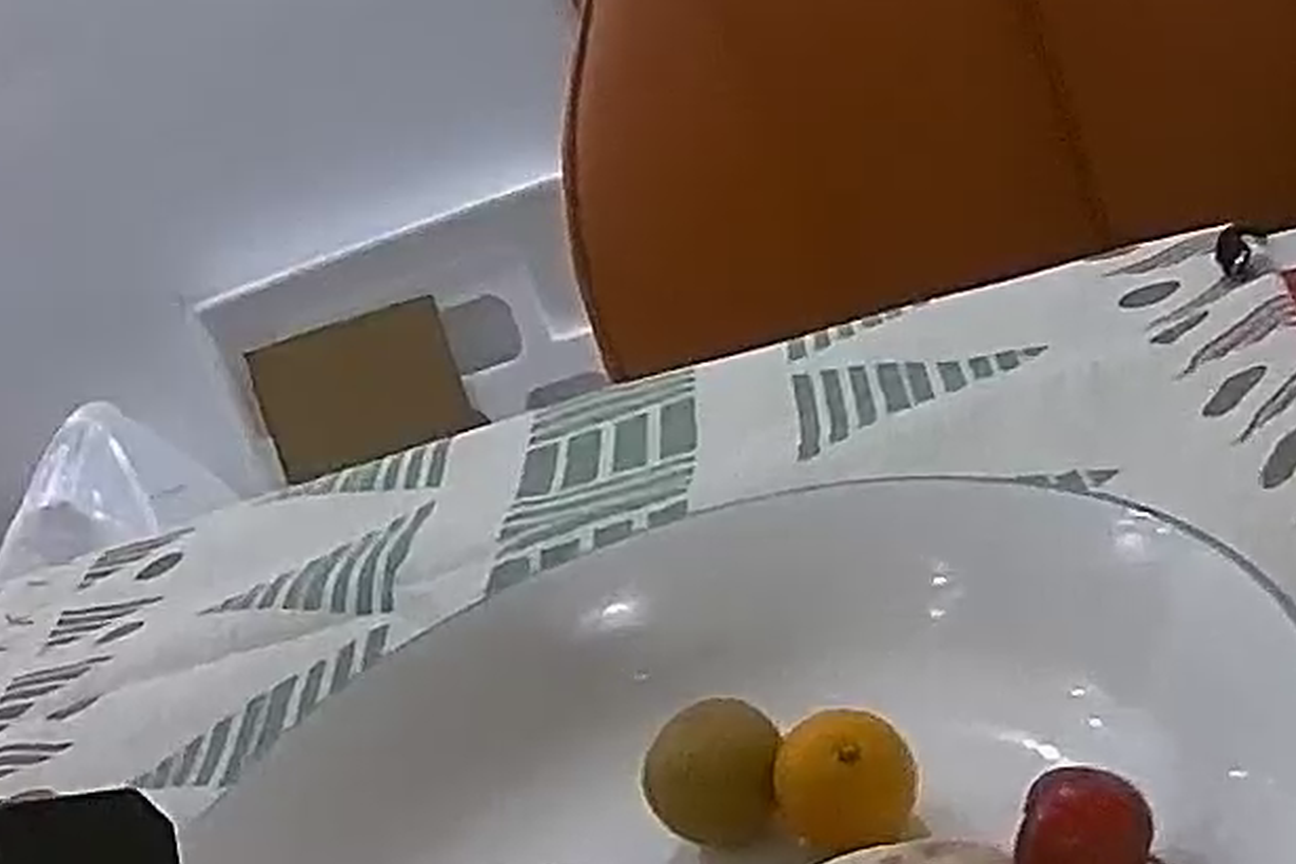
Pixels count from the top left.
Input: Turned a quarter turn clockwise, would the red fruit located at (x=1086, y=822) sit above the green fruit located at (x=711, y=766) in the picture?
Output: no
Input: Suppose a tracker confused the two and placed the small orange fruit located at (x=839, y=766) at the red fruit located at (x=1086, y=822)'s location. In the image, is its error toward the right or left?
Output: right
